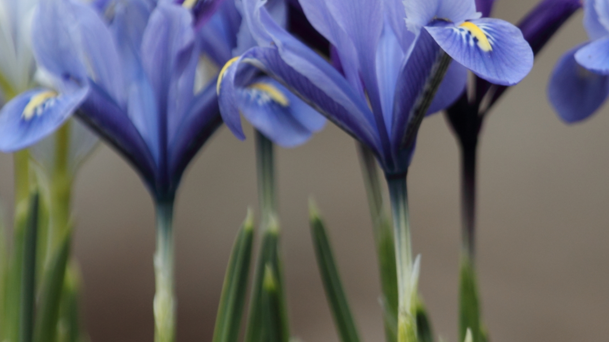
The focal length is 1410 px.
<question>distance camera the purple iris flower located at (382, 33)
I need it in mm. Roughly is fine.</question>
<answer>about 292 mm</answer>
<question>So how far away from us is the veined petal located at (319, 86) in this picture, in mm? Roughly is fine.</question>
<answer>about 290 mm</answer>
